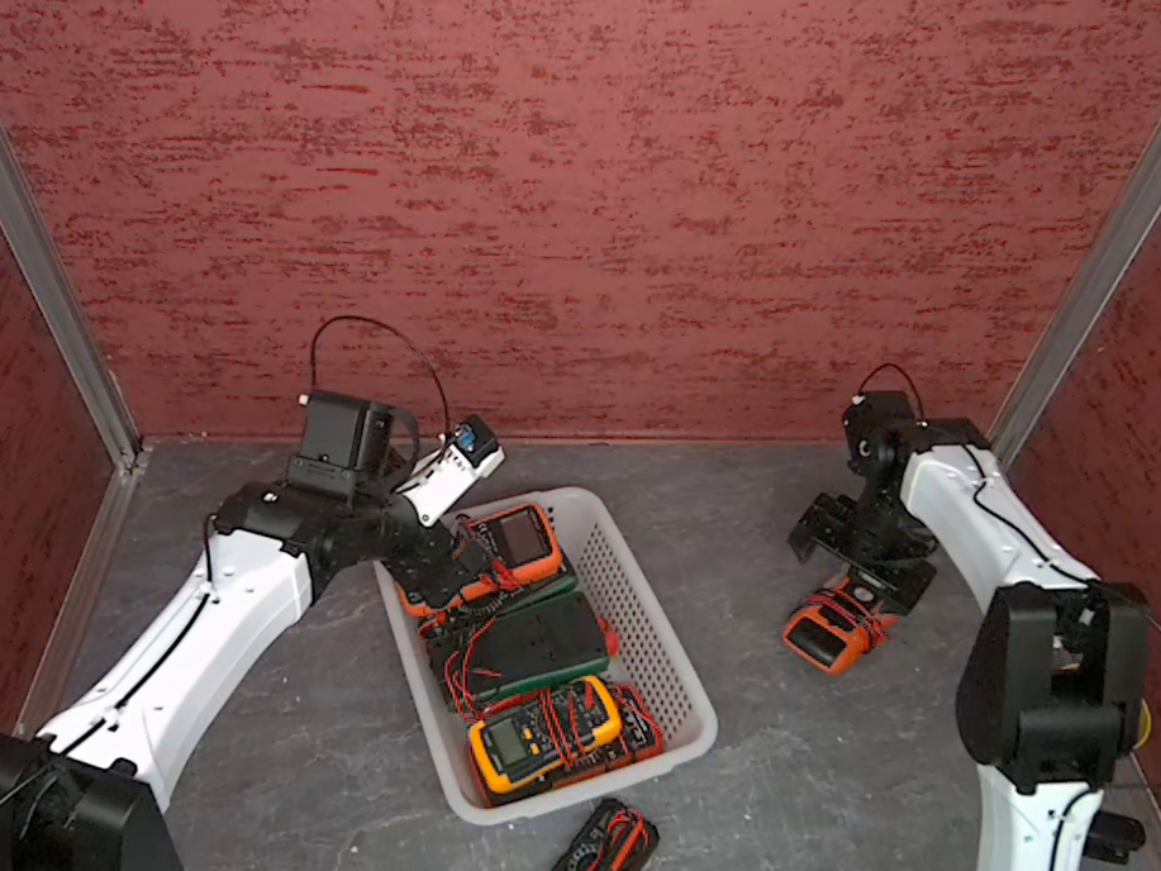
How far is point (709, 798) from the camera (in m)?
0.924
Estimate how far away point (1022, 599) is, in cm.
58.4
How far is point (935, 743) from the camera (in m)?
0.967
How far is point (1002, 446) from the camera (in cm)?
124.2
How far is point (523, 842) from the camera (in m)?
0.892
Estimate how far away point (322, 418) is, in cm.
65.2
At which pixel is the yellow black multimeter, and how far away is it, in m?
(522, 738), 0.879 m
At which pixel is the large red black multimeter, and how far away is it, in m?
(608, 724), 0.877 m
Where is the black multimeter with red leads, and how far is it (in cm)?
(610, 842), 85.8 cm
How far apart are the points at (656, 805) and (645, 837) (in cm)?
5.5
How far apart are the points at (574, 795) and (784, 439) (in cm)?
66.9
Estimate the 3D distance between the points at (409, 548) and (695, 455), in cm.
59.5
